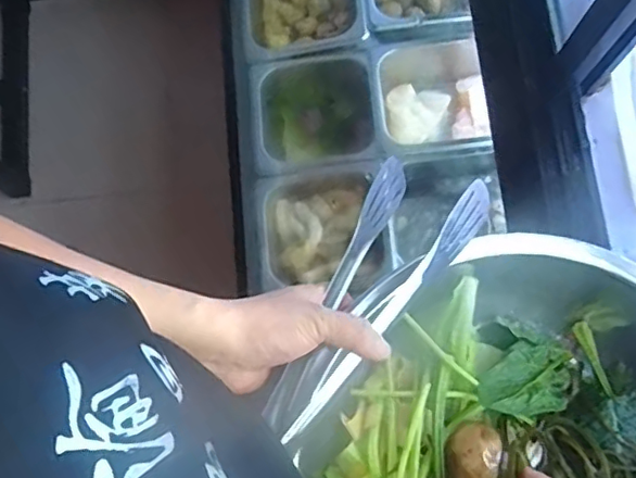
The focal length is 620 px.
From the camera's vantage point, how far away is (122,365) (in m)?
0.235

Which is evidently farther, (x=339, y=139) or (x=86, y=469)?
(x=339, y=139)

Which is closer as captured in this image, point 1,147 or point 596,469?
point 596,469

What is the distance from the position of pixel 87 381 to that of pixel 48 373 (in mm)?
14

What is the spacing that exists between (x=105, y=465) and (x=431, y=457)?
0.335 meters

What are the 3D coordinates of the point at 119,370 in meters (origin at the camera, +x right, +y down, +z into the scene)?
(-0.074, 0.049, 0.231)

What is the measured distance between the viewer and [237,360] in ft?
1.235

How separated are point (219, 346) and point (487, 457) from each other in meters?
0.228

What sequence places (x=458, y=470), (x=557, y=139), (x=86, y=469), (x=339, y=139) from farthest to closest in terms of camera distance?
(x=339, y=139) → (x=557, y=139) → (x=458, y=470) → (x=86, y=469)

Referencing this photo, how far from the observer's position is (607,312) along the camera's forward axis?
575mm

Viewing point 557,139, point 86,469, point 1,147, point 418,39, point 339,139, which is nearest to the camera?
point 86,469

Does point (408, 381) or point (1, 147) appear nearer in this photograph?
point (408, 381)

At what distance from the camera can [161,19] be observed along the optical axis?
5.520 feet

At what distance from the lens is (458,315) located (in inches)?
19.33

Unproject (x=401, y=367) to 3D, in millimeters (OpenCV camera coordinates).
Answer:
(69, 107, 517)

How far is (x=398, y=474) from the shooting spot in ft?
1.533

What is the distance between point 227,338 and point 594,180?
0.412m

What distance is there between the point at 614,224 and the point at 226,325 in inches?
16.00

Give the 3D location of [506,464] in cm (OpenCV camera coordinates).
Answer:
(14.0, 16.8, 46.2)

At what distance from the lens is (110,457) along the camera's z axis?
0.674 feet

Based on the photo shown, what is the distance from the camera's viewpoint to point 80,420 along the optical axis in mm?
205

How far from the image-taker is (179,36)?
1.735 metres

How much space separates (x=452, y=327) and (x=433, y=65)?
552mm
